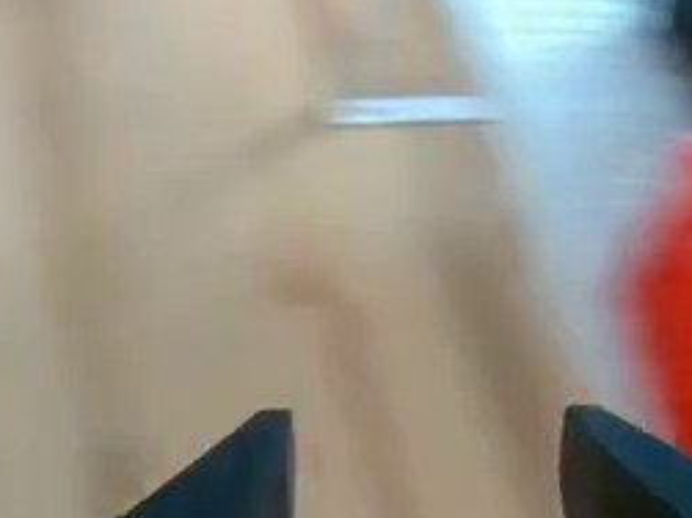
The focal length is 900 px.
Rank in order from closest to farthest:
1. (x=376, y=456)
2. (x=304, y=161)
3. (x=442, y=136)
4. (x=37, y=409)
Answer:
(x=37, y=409)
(x=376, y=456)
(x=304, y=161)
(x=442, y=136)

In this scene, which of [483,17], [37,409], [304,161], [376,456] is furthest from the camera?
[304,161]

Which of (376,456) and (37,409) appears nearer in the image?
(37,409)

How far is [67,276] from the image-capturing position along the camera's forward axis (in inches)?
14.66

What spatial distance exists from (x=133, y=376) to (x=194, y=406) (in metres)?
0.027

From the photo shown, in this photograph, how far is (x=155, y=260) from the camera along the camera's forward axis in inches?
15.25

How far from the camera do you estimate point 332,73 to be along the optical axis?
1.530ft

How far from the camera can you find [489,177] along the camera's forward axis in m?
0.465

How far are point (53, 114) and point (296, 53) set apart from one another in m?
0.127

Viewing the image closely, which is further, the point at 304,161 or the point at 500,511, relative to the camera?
the point at 304,161

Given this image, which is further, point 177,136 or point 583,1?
point 177,136

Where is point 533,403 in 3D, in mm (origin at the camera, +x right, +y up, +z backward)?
(86, -67, -410)

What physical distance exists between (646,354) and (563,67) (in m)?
0.112

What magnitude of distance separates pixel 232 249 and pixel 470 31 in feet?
0.481

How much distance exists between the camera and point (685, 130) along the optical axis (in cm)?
31.8

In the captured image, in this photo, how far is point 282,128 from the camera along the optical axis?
0.441 m

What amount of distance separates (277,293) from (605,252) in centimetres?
16.1

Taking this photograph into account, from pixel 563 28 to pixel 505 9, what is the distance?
23mm

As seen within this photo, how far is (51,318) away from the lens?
36.1 cm

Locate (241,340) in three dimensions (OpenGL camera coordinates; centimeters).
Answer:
(-4.4, -3.5, -38.2)

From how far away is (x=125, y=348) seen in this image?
365 millimetres

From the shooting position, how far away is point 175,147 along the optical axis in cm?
41.7

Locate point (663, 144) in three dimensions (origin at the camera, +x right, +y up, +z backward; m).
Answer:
(0.110, 0.039, -0.312)
